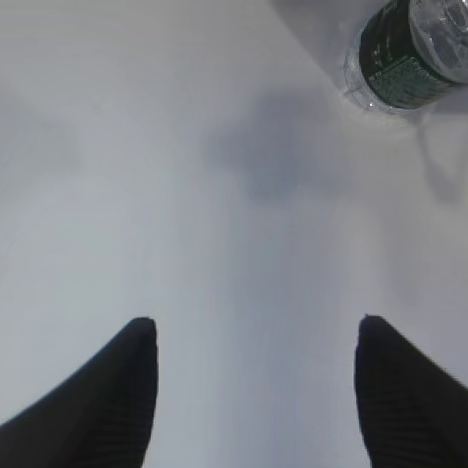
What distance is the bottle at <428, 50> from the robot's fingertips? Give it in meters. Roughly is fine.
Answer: 0.18m
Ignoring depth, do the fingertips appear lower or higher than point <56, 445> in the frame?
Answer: higher
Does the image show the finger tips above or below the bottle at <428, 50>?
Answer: below
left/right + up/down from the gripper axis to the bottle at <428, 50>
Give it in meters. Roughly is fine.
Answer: right: 0.08m, up: 0.07m
